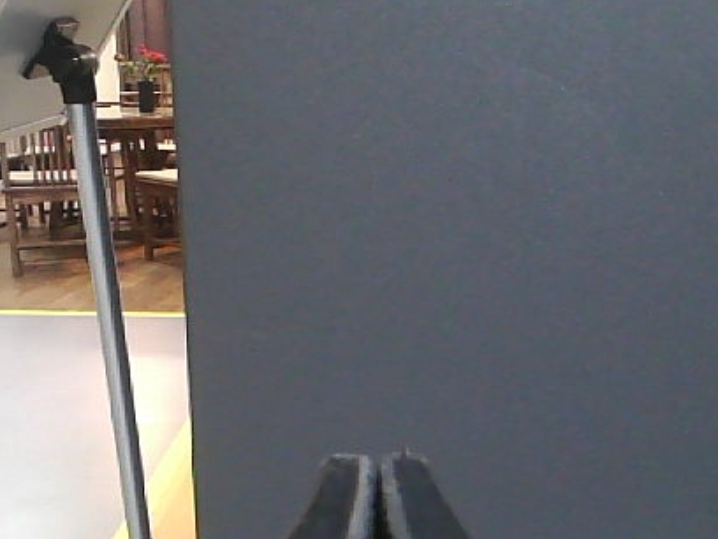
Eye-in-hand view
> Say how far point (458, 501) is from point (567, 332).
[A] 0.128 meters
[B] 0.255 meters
A
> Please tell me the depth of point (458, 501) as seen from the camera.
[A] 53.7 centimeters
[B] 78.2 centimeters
A
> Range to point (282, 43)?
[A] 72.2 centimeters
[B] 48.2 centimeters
B
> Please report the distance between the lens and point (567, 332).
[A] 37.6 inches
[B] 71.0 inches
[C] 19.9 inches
C
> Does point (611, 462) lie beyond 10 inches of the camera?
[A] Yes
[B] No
A
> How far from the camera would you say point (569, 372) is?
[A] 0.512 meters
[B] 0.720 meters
A
